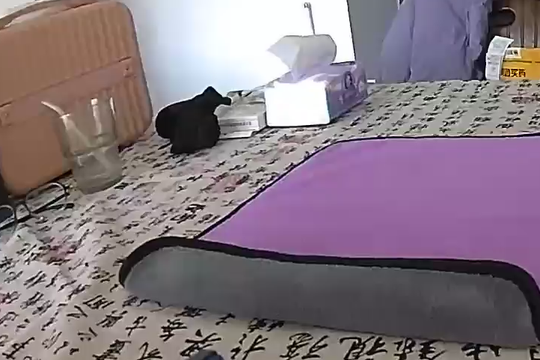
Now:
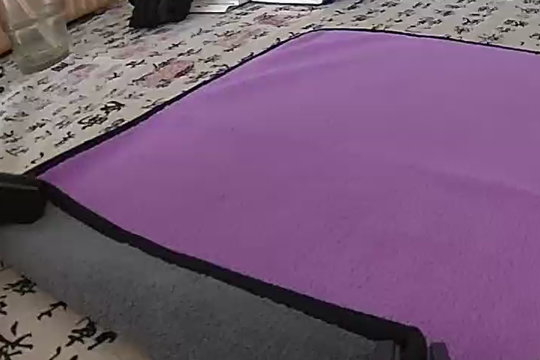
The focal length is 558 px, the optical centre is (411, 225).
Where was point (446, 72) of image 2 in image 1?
[444, 158]
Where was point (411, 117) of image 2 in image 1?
[431, 187]
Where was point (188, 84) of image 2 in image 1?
[253, 188]
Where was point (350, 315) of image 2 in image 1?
[444, 268]
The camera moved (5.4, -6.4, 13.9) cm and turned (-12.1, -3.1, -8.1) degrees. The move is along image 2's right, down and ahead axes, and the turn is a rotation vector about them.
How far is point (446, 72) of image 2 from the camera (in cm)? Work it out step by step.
In image 1: (444, 158)
Lens distortion: small
With the camera's turn undone = (444, 158) rotated by (12.1, 3.1, 8.1) degrees = (495, 41)
Disparity in x = 495 − 446 = 49 px
Pixels from centre = 495 − 411 = 84 px
Depth = (focal length × move right − pixels from centre × move ahead) ÷ disparity = (558 × 5.4 − 84 × 13.9) ÷ 49 = (3013.2 − 1167.6) ÷ 49 = 1845.6 ÷ 49 = 37.7 cm
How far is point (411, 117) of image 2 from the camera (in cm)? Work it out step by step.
In image 1: (431, 187)
Lens distortion: small
With the camera's turn undone = (431, 187) rotated by (12.1, 3.1, 8.1) degrees = (477, 71)
Disparity in x = 477 − 411 = 66 px
Pixels from centre = 477 − 411 = 66 px
Depth = (focal length × move right − pixels from centre × move ahead) ÷ disparity = (558 × 5.4 − 66 × 13.9) ÷ 66 = (3013.2 − 917.4) ÷ 66 = 2095.8 ÷ 66 = 31.8 cm
